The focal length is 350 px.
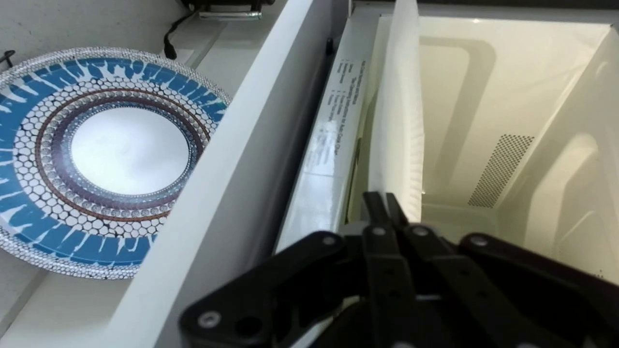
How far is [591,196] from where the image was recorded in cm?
32.1

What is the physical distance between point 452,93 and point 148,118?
492 mm

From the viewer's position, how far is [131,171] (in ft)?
1.807

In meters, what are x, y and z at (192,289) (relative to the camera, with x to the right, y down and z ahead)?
(-0.047, 0.044, 0.138)

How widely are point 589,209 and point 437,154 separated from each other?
180 mm

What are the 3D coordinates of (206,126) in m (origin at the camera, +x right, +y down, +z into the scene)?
(-0.195, -0.089, 0.651)

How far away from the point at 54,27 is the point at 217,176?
2.133 feet

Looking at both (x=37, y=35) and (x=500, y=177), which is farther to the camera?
(x=37, y=35)

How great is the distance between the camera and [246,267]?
18.8 cm

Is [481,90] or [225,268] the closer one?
[225,268]

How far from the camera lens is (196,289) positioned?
14.1 cm

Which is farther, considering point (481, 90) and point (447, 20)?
point (481, 90)

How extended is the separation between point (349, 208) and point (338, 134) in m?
0.051

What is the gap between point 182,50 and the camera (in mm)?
898

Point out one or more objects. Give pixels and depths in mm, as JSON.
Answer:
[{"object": "microwave", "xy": [556, 72], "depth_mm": 338}, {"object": "white plate", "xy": [399, 111], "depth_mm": 175}]

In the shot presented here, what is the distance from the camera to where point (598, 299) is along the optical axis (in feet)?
0.304

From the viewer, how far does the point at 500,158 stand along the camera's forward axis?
0.436 meters

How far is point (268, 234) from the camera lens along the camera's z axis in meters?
0.218
